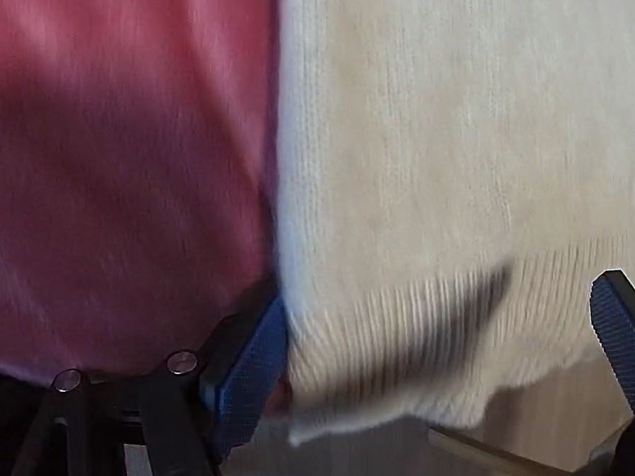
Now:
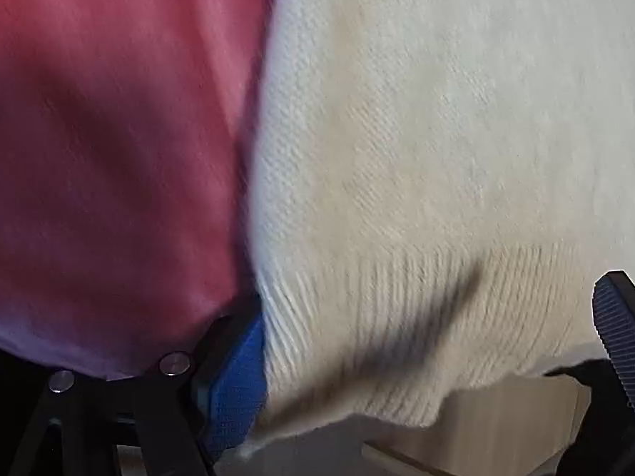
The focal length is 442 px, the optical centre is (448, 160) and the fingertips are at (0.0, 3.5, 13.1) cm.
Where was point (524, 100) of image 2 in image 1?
[549, 107]
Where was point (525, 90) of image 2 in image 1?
[549, 97]
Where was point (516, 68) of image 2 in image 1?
[537, 77]
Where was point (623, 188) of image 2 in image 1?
out of view
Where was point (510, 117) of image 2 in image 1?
[535, 127]
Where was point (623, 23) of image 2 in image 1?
out of view
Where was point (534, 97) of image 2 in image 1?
[560, 102]
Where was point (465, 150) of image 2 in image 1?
[489, 168]
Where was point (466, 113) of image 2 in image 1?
[488, 132]
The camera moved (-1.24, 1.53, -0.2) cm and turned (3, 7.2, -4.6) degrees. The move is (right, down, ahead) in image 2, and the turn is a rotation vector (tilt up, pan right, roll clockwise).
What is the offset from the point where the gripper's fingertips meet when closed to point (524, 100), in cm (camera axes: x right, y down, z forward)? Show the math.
In image 1: (549, 107)
Lens distortion: small
Without the rotation = (549, 107) rotated by (-3, -7.2, 4.6) degrees = (495, 137)
Disparity in y = 137 − 100 = 37 px
Pixels from centre = 137 − 160 = -23 px
Depth = (focal length × move down − pixels from centre × move ahead) / disparity = (442 × 1.53 − (-23) × (-0.2)) / 37 = (676.26 − 4.6) / 37 = 671.66 / 37 = 18.2 cm
Right of the camera = (x − centre x) × depth / focal length = (524 − 448) × 18.2 / 442 = 3.1 cm
Down from the camera = (y − centre y) × depth / focal length = (100 − 160) × 18.2 / 442 = -2.5 cm
From the fingertips = (right, down, depth) − fingertips = (3.1, -2.5, 18.2) − (0.0, 3.5, 13.1) = (3.1, -6.0, 5.1) cm
Would closing now pinch that exact spot? no
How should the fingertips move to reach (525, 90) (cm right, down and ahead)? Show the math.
In image 1: (549, 97)
Lens distortion: small
Without the rotation = (549, 97) rotated by (-3, -7.2, 4.6) degrees = (495, 127)
Disparity in y = 127 − 90 = 37 px
Pixels from centre = 127 − 160 = -33 px
Depth = (focal length × move down − pixels from centre × move ahead) / disparity = (442 × 1.53 − (-33) × (-0.2)) / 37 = (676.26 − 6.6) / 37 = 669.66 / 37 = 18.1 cm
Right of the camera = (x − centre x) × depth / focal length = (525 − 448) × 18.1 / 442 = 3.2 cm
Down from the camera = (y − centre y) × depth / focal length = (90 − 160) × 18.1 / 442 = -2.9 cm
From the fingertips = (right, down, depth) − fingertips = (3.2, -2.9, 18.1) − (0.0, 3.5, 13.1) = (3.2, -6.4, 5.0) cm
Would closing now pinch that exact spot? no
